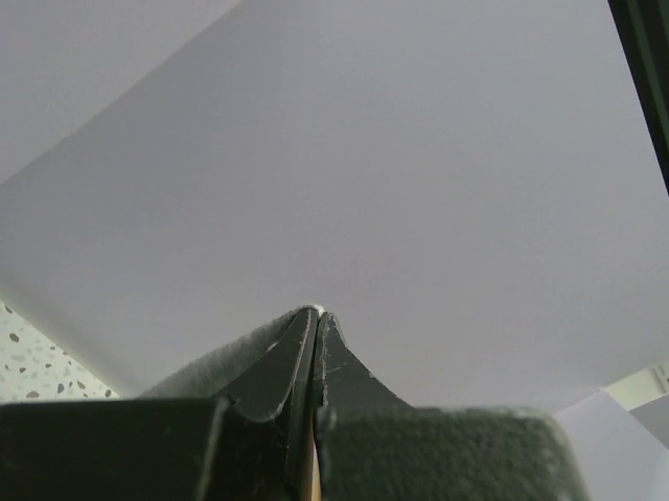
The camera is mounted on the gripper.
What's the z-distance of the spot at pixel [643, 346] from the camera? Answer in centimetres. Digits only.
99.6
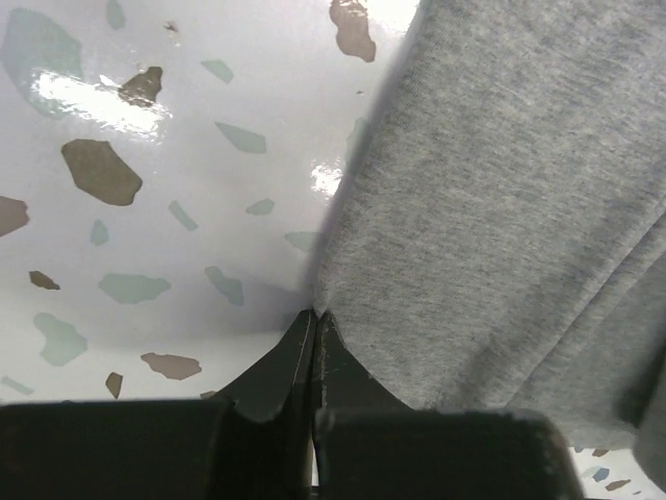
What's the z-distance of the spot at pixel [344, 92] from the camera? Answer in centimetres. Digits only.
11.5
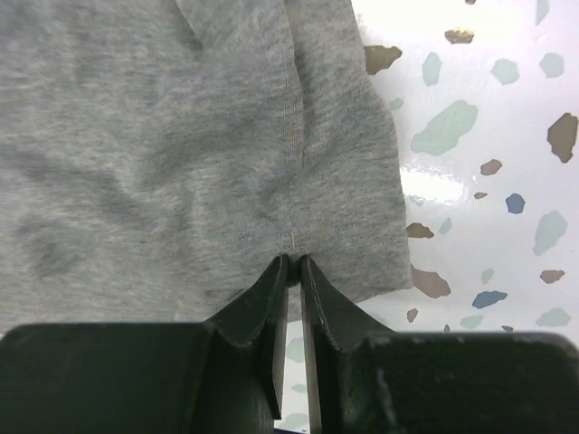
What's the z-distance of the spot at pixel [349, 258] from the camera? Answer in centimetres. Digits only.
16.1
